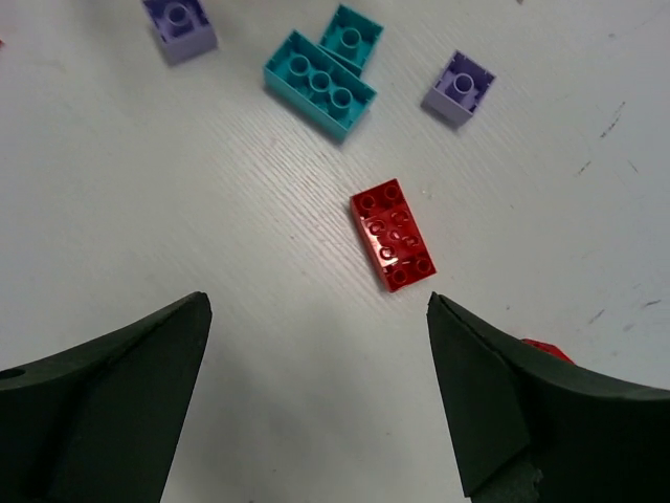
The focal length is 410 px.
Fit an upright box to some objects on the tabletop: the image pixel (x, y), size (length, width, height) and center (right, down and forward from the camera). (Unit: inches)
teal toy brick: [305, 75], [2.5, 1.4, 0.9], [-0.5, -4.0, 10.1] in
red toy brick: [383, 218], [2.4, 1.3, 0.9], [1.3, -0.4, 10.1] in
teal toy brick: [350, 37], [1.4, 1.3, 0.9], [0.3, -5.1, 10.3] in
purple toy brick: [463, 84], [1.5, 1.2, 0.9], [3.1, -4.1, 10.5] in

